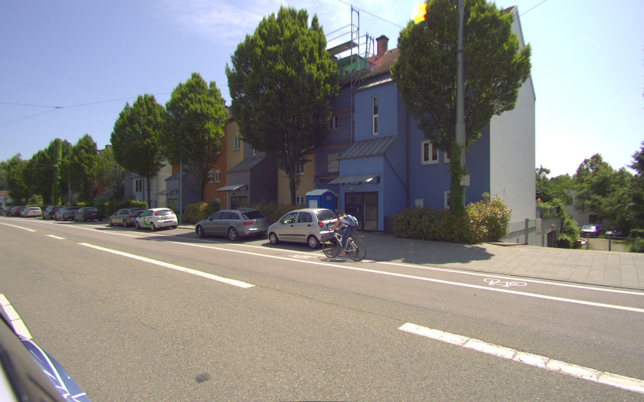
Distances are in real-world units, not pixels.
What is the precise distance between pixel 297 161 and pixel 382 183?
6741 mm

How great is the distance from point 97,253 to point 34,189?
6355 cm

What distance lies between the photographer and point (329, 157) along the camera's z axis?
22.6m

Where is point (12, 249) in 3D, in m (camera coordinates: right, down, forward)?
(-10.81, 1.71, 11.90)

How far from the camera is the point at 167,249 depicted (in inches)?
479

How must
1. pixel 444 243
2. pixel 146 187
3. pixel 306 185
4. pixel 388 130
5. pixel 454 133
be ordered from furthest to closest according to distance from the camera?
1. pixel 146 187
2. pixel 306 185
3. pixel 388 130
4. pixel 454 133
5. pixel 444 243

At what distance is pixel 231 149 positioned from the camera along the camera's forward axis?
3061 centimetres

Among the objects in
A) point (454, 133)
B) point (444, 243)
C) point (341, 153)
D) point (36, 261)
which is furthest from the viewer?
point (341, 153)

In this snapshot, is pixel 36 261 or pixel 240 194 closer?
pixel 36 261

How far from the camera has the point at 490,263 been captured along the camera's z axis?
940cm

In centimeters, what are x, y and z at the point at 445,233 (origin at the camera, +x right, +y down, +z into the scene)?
(512, 132, 1336)

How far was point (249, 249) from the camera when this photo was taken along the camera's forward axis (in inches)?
515

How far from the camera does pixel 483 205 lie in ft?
44.1

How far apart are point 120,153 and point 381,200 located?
93.9 ft

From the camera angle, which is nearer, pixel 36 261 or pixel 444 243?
pixel 36 261

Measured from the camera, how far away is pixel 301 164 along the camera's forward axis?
22.0 metres

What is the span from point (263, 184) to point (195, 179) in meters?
11.4

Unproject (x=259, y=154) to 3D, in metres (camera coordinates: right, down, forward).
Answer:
(-4.51, -3.44, 26.09)

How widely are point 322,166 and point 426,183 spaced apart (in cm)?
755

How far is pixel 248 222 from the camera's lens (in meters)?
15.8

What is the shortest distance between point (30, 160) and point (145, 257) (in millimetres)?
64634

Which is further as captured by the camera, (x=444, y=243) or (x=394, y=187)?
(x=394, y=187)

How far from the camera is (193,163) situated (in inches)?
1074
